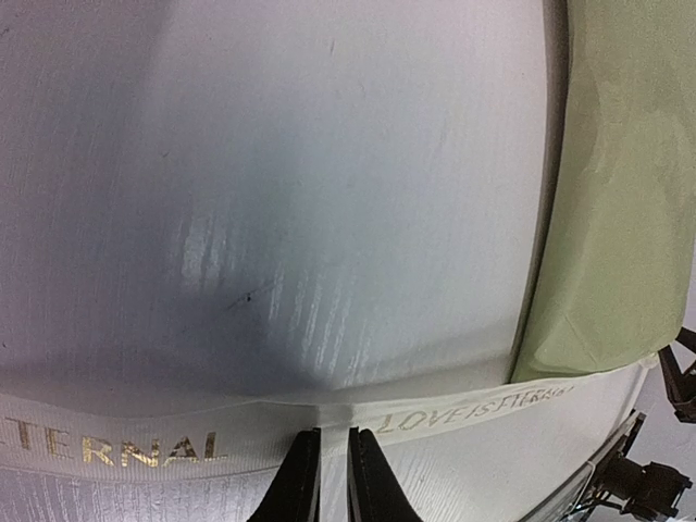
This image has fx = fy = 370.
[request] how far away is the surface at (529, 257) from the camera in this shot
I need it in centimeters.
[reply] 13.3
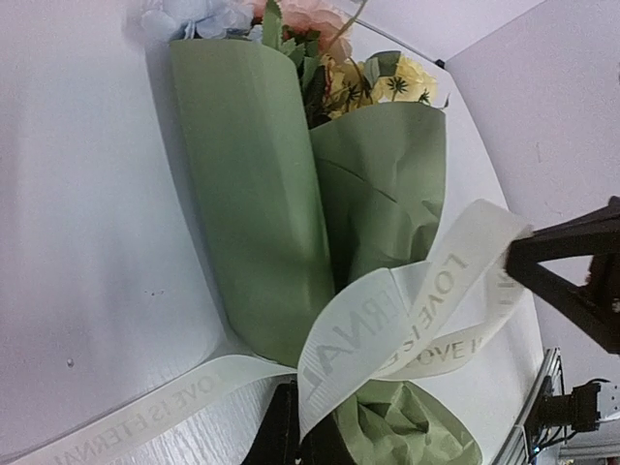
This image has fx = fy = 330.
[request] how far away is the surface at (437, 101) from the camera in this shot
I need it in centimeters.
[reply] 54.3
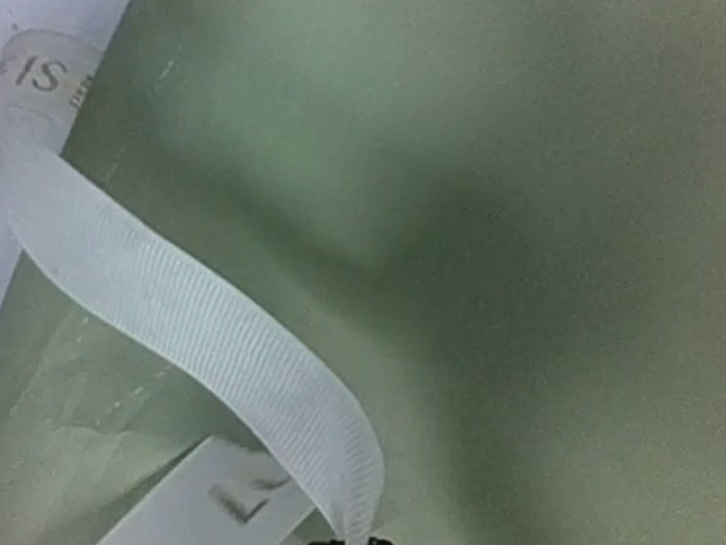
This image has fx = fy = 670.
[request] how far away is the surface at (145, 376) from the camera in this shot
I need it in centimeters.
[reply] 11.9
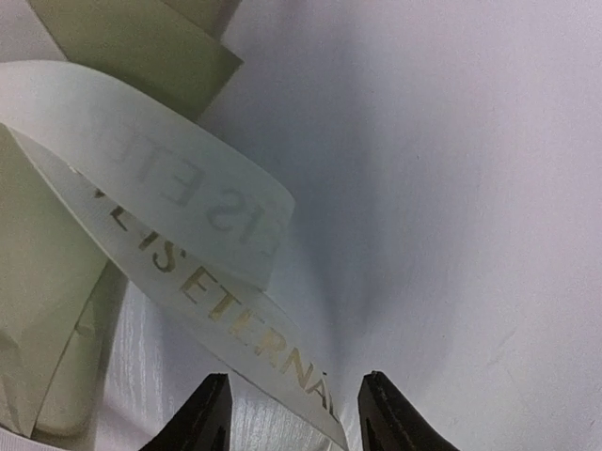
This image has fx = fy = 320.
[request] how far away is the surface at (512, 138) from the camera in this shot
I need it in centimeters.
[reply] 11.0
